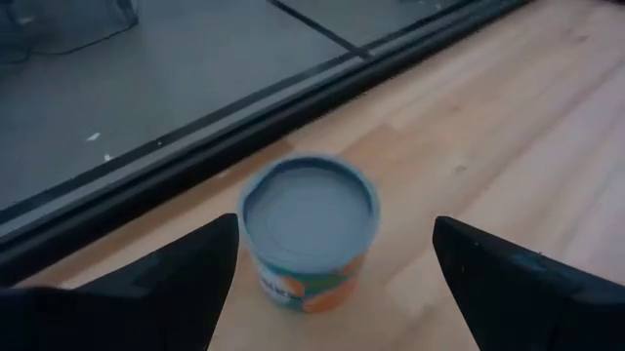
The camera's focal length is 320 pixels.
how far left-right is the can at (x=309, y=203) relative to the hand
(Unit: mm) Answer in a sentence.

The lateral offset of the can at (x=309, y=203) from the gripper fingertips is 13 mm left.

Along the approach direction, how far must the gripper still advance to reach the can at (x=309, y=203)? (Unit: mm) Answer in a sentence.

The gripper's remaining advance to be level with the can at (x=309, y=203) is 40 mm.

